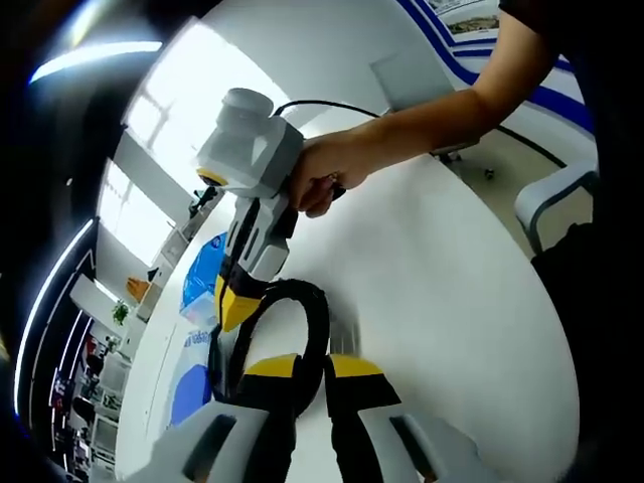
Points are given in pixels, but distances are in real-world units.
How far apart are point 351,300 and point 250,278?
0.083 meters

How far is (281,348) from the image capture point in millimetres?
172

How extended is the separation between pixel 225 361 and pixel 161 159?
10.165ft

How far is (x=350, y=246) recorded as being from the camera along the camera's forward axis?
0.203 m

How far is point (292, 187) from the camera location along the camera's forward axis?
161mm

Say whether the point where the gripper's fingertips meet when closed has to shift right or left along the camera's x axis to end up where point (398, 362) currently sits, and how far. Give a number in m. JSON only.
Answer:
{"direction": "right", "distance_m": 0.051}

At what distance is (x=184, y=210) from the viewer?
261.9cm

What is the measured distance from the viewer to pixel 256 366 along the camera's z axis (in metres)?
0.086

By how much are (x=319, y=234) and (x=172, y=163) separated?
2.952m

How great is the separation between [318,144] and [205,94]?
98.75 inches

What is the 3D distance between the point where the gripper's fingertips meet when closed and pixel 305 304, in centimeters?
4.4

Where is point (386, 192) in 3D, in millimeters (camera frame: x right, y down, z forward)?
(77, -69, 220)

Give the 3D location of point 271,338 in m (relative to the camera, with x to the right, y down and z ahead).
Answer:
(-0.044, 0.080, 0.189)

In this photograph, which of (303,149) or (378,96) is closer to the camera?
(303,149)

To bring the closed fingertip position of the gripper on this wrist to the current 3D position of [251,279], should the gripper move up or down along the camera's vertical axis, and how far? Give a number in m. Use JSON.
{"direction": "up", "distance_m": 0.031}

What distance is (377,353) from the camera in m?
0.119

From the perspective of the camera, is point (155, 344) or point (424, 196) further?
point (155, 344)

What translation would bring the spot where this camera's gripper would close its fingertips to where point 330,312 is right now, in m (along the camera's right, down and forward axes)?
(0.013, -0.004, 0.042)

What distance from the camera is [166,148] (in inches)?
78.12

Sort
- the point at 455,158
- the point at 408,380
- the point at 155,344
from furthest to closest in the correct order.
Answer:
the point at 455,158 → the point at 155,344 → the point at 408,380

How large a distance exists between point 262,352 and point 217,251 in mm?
168

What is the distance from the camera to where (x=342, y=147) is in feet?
0.547

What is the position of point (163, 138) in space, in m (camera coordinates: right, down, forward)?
(-1.982, -1.499, 1.881)

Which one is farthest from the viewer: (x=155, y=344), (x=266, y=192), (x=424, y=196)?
(x=155, y=344)

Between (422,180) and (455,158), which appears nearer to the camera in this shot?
(422,180)

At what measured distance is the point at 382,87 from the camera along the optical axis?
1.068 metres

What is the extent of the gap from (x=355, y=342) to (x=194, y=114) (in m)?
2.733
